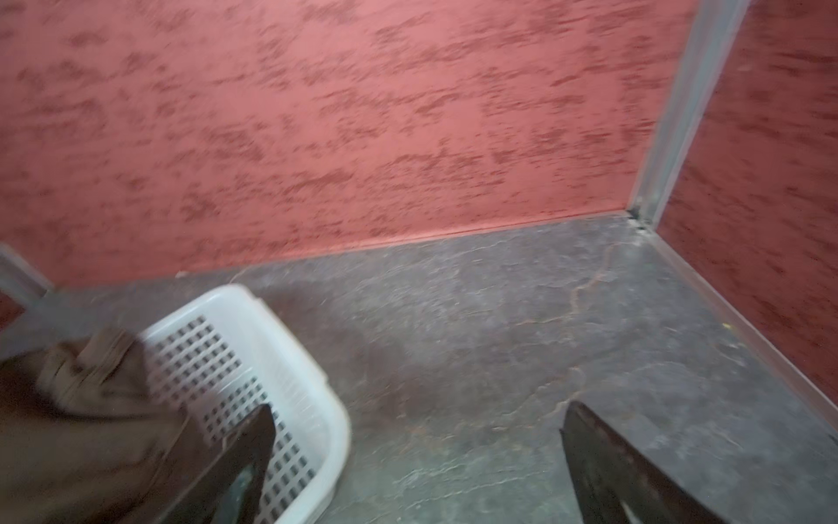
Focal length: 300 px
Moving the brown cloth at (94,448) toward the white perforated basket at (228,361): is that a move to the left or to the right in this view? Answer: right
Assuming the brown cloth at (94,448) stays put, should the white perforated basket at (228,361) be carried down or up in the picture to reach it? Answer: down
If someone dragged the brown cloth at (94,448) to the white perforated basket at (228,361), would that drag bring the object closer to the camera or farther from it? Answer: farther
